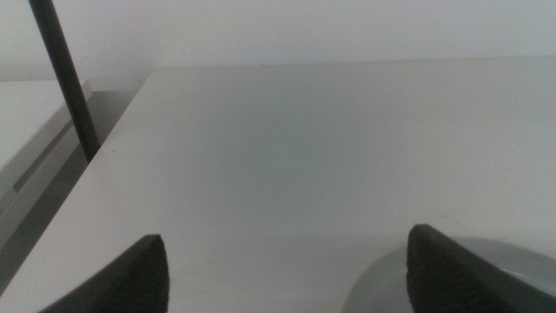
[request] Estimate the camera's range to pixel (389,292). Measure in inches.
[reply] Pixel (389,292) sits about 10.3 in away.
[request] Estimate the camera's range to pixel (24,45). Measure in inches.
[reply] Pixel (24,45) sits about 24.4 in away.
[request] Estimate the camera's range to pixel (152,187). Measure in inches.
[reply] Pixel (152,187) sits about 14.7 in away.
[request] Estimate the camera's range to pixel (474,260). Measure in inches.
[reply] Pixel (474,260) sits about 3.6 in away.
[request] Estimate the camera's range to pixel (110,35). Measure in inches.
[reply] Pixel (110,35) sits about 23.9 in away.
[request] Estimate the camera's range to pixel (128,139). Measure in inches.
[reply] Pixel (128,139) sits about 17.8 in away.
